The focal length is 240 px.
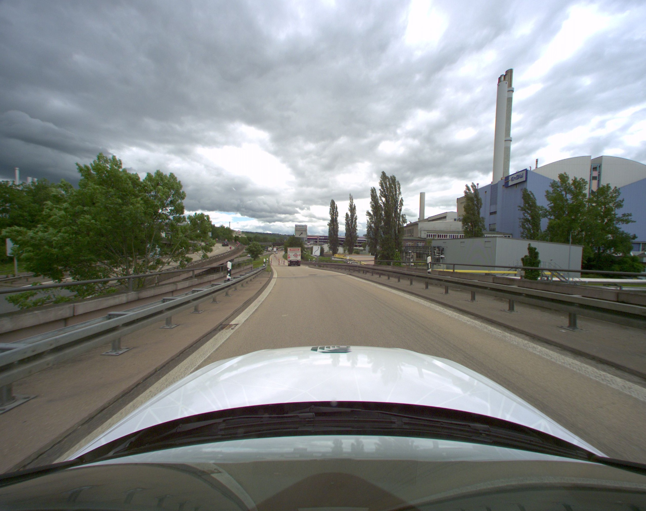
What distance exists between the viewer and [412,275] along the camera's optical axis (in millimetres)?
10379

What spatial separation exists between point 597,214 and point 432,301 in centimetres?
8655

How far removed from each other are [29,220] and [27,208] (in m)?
4.66

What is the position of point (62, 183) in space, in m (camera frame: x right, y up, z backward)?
(-10.29, 2.70, -9.39)

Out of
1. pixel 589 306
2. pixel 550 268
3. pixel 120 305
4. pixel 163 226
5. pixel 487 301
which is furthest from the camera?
pixel 163 226

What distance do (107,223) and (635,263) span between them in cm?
9484

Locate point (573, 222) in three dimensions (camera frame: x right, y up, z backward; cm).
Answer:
(5692, 707, -5584)

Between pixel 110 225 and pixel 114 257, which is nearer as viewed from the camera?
pixel 110 225

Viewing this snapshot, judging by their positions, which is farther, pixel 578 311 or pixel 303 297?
pixel 303 297

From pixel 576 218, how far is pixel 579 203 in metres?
4.01

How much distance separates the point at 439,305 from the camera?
681 cm

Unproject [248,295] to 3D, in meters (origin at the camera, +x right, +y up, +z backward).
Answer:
(-3.01, -1.55, -9.24)

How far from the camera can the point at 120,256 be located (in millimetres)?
12755

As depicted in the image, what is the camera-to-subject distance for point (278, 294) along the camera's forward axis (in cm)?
978

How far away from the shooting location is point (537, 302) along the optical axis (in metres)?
4.72

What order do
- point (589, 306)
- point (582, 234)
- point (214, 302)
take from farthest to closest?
1. point (582, 234)
2. point (214, 302)
3. point (589, 306)

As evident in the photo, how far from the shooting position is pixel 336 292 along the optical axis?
32.5ft

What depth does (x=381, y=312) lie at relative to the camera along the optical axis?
632cm

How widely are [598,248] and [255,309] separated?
95.2 meters

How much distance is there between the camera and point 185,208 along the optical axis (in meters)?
12.7

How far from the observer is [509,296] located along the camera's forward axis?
214 inches

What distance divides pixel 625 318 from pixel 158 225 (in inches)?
667

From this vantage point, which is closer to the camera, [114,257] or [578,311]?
[578,311]
